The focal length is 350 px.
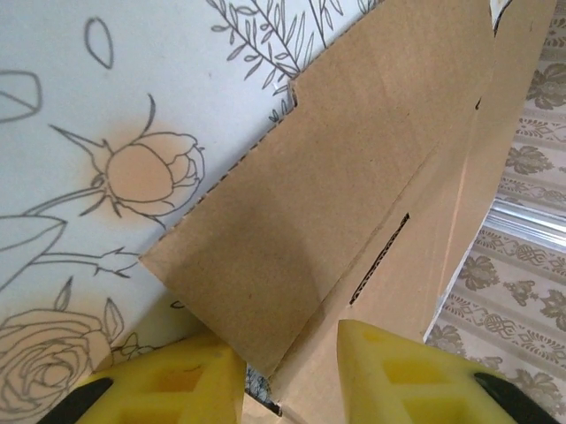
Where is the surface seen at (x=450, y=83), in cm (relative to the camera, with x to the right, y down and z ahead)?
(7.2, -5.6, 14.9)

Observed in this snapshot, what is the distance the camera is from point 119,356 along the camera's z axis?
0.225 ft

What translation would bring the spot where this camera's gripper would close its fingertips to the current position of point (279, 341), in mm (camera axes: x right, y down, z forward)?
(-4, 5, 11)

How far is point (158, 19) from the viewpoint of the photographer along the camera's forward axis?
0.051 m

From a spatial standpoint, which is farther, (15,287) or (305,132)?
(305,132)

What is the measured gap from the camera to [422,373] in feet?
0.229

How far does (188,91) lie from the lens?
6.0 cm

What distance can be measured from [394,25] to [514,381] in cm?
60.7

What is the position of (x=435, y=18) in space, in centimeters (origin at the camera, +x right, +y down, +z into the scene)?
(5.3, -6.8, 12.0)

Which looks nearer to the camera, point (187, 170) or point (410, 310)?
point (187, 170)

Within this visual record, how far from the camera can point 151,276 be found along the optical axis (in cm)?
6.8

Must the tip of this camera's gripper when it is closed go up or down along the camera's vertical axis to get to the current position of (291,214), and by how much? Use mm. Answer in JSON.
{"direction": "up", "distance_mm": 34}

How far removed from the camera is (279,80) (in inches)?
3.00

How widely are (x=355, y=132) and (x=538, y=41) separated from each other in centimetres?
31.1

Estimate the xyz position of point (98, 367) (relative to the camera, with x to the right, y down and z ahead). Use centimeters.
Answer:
(-3.6, 3.0, 6.5)

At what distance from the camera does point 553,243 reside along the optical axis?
580 millimetres

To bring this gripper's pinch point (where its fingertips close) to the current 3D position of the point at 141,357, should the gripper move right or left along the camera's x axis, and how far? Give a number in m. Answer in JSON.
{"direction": "left", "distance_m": 0.032}

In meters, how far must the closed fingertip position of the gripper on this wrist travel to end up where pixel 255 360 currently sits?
0.013

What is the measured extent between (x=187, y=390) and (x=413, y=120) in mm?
117

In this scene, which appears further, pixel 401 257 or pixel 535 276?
pixel 535 276

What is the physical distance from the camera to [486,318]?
571mm

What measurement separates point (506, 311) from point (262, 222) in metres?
0.629

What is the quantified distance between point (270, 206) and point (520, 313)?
633mm

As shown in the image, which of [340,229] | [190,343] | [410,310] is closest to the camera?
[190,343]

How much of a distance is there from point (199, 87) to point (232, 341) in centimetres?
5.6

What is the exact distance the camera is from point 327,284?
0.120m

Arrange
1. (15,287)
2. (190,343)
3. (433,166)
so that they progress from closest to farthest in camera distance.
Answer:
(15,287) < (190,343) < (433,166)
